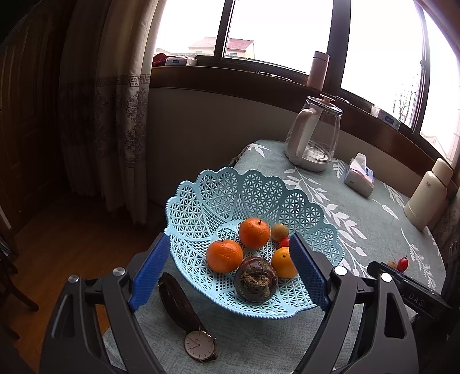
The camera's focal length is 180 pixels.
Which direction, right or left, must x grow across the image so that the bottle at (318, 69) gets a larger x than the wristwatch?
Right
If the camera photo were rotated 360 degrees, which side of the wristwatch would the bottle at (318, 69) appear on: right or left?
Right
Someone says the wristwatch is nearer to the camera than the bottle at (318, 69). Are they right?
Yes
